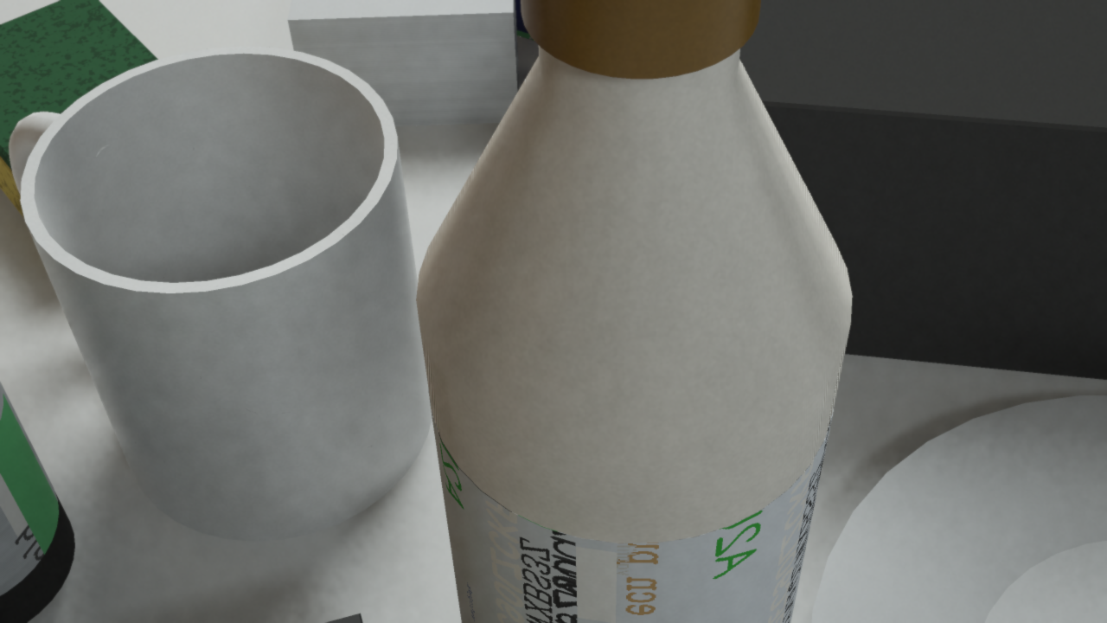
Operator: Using depth, how far is the mug at pixel (257, 354) from the block at pixel (419, 54)? Roughly is fine. Spell it out.
Robot: seventeen centimetres
Operator: what's the real distance point (891, 242) to point (479, 235)
Roughly is fine. Spell it out.
Robot: nineteen centimetres
Operator: How far from the camera would you say the mug at pixel (257, 354) is? Roughly is fine. Spell it out.
Robot: thirty centimetres
Operator: How far from the camera would you say point (1007, 487) is? Roughly is fine. Spell it out.
Robot: thirty-four centimetres
Operator: Can you tell how far point (1035, 161) is from the camera? Roughly is fine. Spell it out.
Robot: thirty-three centimetres
Operator: Who is nearer to the camera, the block at pixel (419, 54) or point (479, 235)?
Robot: point (479, 235)
Operator: Guess how far point (996, 345) is from the lens. Roughly is fine. Spell it out.
Robot: thirty-eight centimetres
